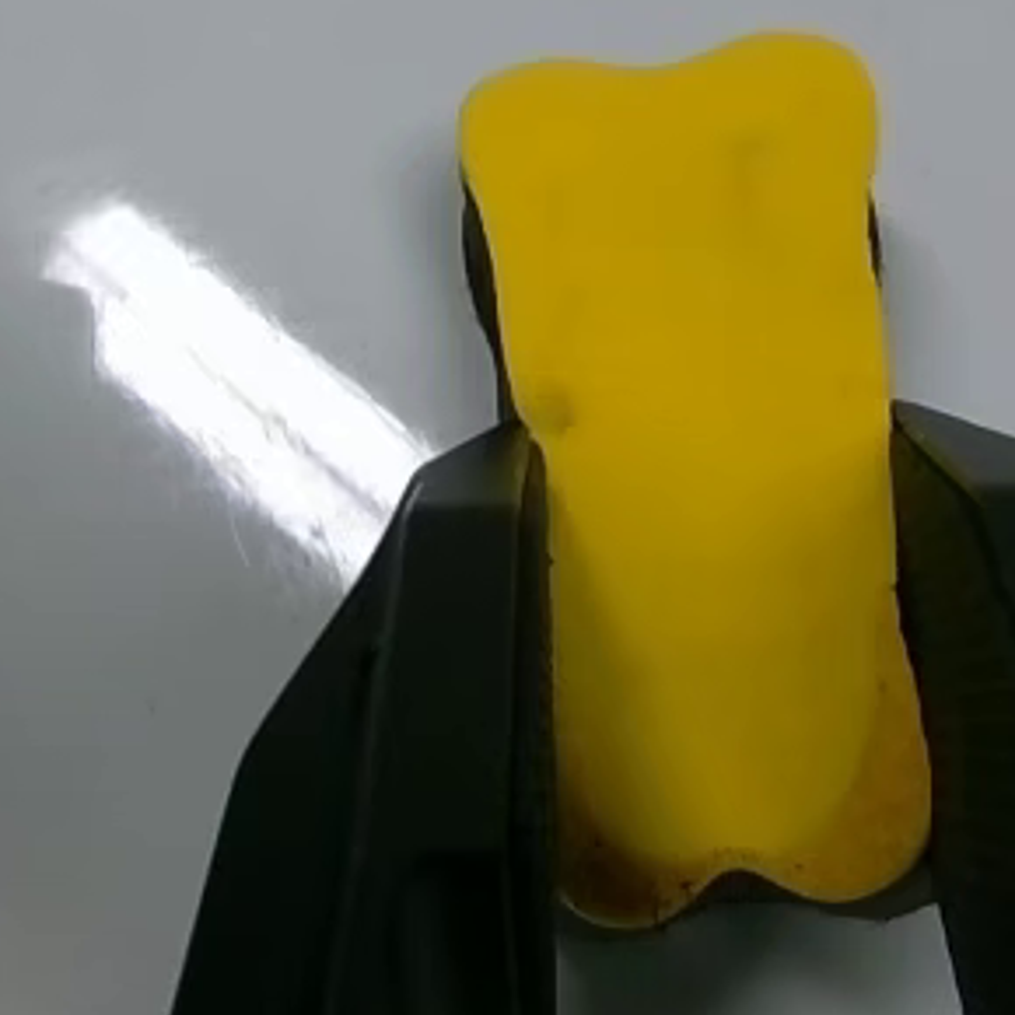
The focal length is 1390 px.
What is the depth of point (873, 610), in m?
0.093
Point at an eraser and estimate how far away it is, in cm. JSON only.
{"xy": [698, 446], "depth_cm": 9.7}
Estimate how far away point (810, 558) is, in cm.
9.4
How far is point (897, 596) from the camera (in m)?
0.094
